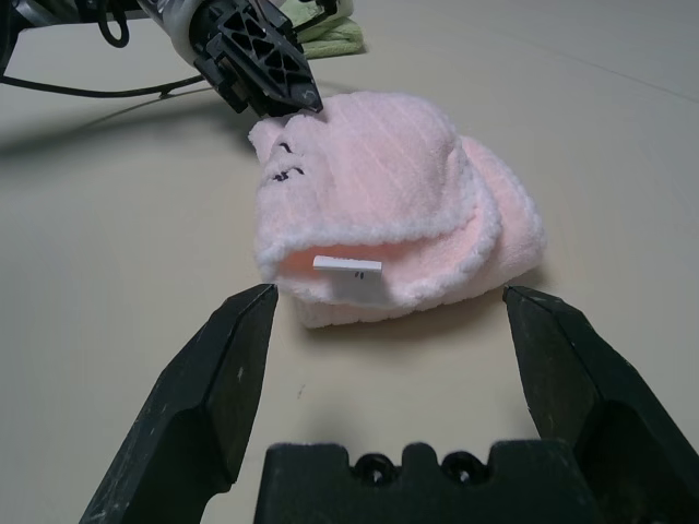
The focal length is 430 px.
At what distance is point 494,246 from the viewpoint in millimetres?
183

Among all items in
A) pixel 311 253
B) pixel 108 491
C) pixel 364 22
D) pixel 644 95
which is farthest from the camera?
pixel 364 22

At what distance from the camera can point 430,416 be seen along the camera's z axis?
0.160 metres

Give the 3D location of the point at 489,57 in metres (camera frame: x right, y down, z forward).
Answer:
(0.170, -0.239, 0.496)

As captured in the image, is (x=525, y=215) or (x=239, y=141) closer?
(x=525, y=215)

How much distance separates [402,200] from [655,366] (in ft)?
0.416

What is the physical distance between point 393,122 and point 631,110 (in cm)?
29.2

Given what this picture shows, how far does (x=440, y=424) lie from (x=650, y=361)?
98mm

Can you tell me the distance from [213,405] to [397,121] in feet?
0.601

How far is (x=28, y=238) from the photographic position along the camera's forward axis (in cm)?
23.4

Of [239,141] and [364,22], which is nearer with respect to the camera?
[239,141]

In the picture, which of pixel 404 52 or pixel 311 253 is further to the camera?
pixel 404 52

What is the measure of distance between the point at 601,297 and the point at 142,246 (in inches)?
9.28

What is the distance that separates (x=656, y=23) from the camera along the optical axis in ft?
2.090

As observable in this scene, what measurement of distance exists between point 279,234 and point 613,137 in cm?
31.1

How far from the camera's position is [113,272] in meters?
0.215

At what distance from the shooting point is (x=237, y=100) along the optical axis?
0.296 metres

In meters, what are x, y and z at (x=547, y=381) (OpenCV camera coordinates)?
(0.045, 0.026, 0.095)

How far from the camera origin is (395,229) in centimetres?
17.5

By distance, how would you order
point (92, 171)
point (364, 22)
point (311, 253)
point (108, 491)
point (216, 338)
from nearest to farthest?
point (108, 491) → point (216, 338) → point (311, 253) → point (92, 171) → point (364, 22)

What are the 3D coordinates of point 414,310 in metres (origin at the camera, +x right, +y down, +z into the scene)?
(0.033, 0.022, 0.201)

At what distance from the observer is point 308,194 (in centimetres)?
18.6

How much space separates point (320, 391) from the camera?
16.7cm
